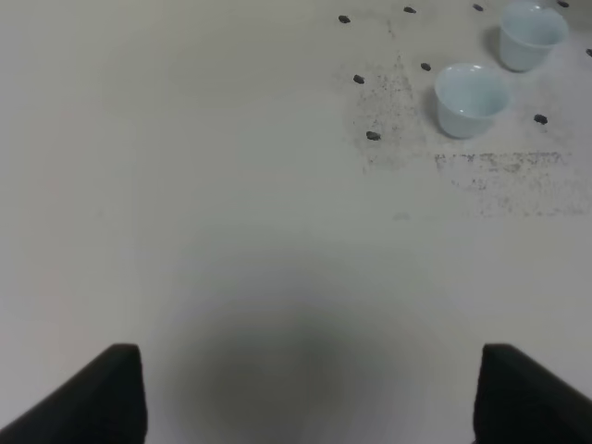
How far is the surface at [532, 383] from where the picture was taken? 9.8 cm.
Work out whether the surface at [501, 365] or the surface at [57, 110] is the more distant one. The surface at [57, 110].
the depth at the surface at [484, 128]? 41.4 cm.
What's the camera depth reading for the surface at [506, 146]? 42.9 cm.
How far from the surface at [506, 146] is the surface at [365, 67]? 13.0 cm.
What's farther from the viewpoint: the surface at [232, 302] or the surface at [365, 67]? The surface at [365, 67].
